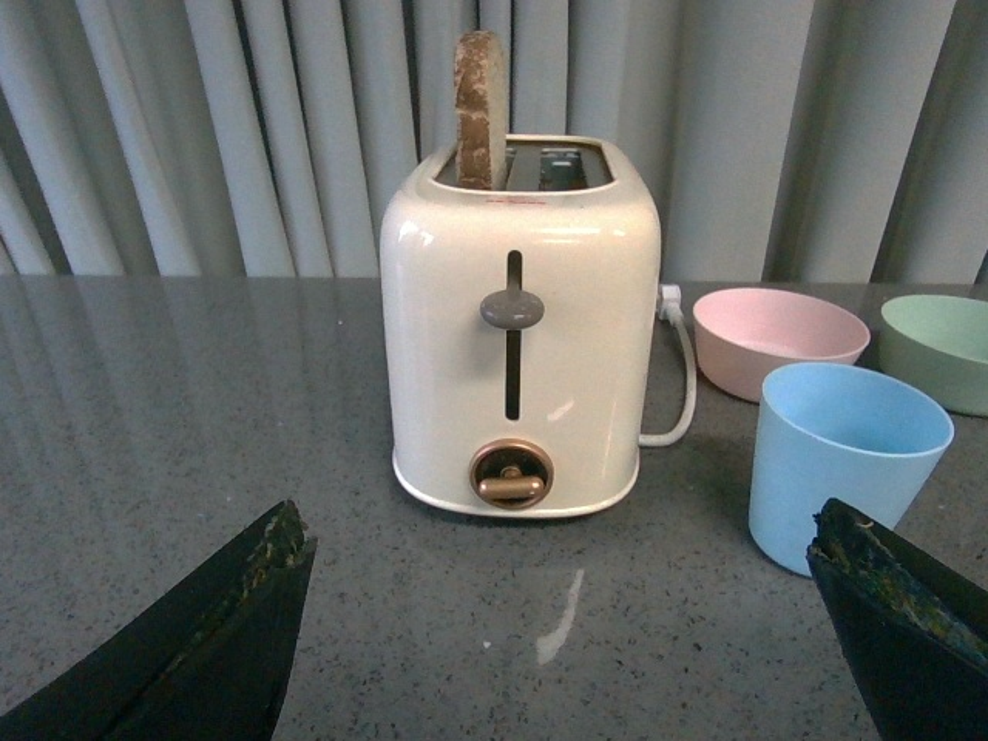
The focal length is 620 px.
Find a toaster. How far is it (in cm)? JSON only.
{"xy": [519, 289], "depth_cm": 24.1}
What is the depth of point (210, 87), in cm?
53.4
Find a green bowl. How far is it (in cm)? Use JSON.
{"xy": [948, 320], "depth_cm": 47.4}
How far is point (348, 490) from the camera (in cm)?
33.6
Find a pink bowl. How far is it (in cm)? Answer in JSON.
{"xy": [752, 331], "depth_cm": 48.8}
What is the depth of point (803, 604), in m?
0.27
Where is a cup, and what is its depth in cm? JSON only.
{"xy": [849, 433], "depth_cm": 30.0}
